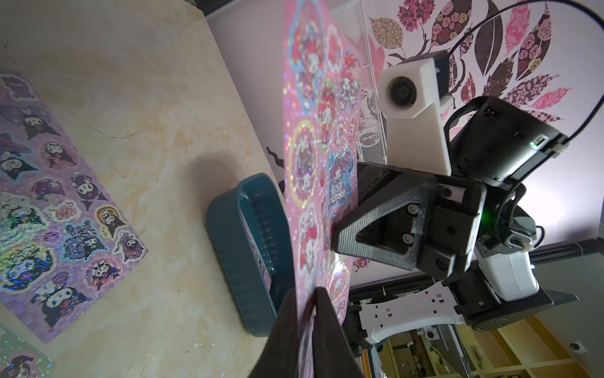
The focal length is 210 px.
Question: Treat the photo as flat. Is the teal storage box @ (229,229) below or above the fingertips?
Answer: The teal storage box @ (229,229) appears above the fingertips in the photo.

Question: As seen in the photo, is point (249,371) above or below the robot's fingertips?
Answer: Point (249,371) appears below the robot's fingertips in the photo.

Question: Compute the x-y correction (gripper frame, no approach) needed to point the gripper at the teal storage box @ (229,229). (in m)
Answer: It's 0.103 m to the left and 0.097 m down.

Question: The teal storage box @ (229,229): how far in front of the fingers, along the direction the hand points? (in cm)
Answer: 16.8 cm ahead.

